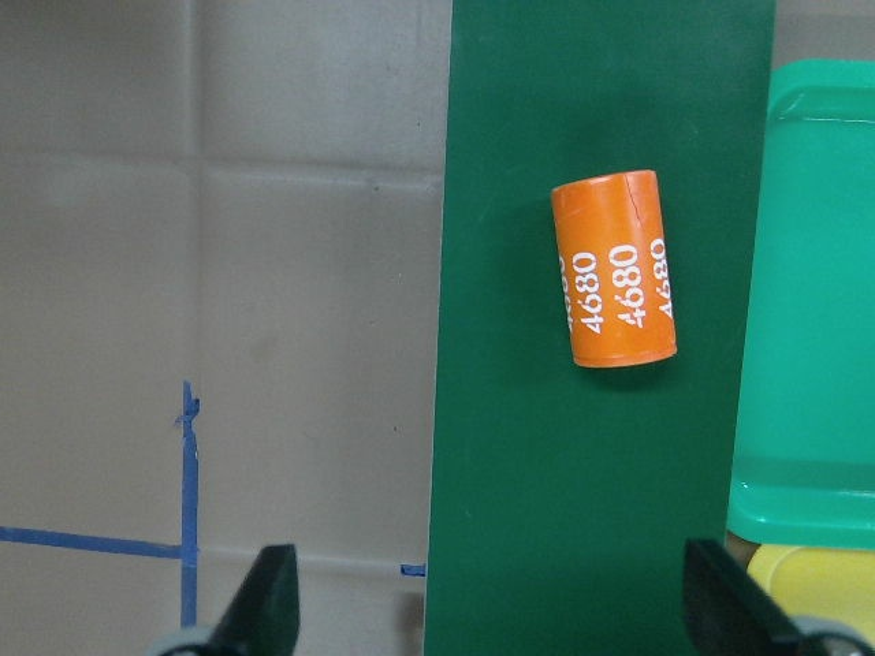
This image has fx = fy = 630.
### How wide must the gripper open to fit around the orange cylinder?
1.8 inches

### What length does the orange cylinder have?
3.3 inches

